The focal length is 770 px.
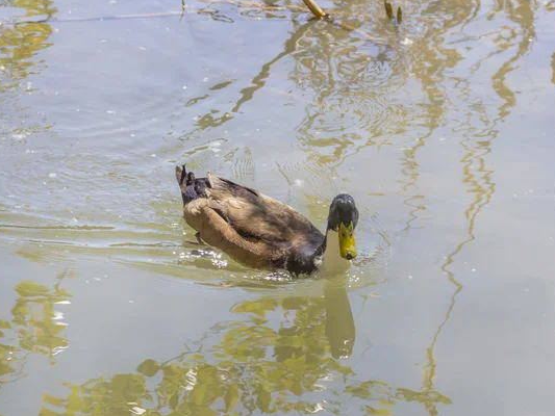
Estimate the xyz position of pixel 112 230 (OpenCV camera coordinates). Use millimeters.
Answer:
(-1527, 208, 7180)

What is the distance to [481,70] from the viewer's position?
9.53 m

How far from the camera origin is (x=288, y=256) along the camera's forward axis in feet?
21.9

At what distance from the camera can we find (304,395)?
4.94m

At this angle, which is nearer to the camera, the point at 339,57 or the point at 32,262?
the point at 32,262

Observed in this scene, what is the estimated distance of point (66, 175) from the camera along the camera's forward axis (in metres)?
7.91

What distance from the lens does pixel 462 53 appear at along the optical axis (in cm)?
1001

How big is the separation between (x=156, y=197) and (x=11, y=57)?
3597 mm

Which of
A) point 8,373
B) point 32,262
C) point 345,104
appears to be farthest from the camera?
point 345,104

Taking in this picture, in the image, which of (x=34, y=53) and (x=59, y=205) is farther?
(x=34, y=53)

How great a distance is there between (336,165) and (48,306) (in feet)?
10.8

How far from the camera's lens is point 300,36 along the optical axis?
35.3 ft

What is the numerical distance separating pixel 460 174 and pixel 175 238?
282 centimetres

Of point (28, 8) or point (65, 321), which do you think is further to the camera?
point (28, 8)

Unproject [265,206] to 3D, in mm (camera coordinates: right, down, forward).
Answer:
(-114, -14, 7024)

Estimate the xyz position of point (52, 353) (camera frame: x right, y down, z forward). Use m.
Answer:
(-1.53, 0.99, 5.27)

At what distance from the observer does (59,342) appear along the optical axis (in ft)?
17.6

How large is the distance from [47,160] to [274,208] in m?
2.66

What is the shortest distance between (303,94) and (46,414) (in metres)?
5.45

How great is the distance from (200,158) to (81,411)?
389cm

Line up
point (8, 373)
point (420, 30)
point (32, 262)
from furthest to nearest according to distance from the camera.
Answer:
point (420, 30) > point (32, 262) > point (8, 373)

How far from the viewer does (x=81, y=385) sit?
500 centimetres

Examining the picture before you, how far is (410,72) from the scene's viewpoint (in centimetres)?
963
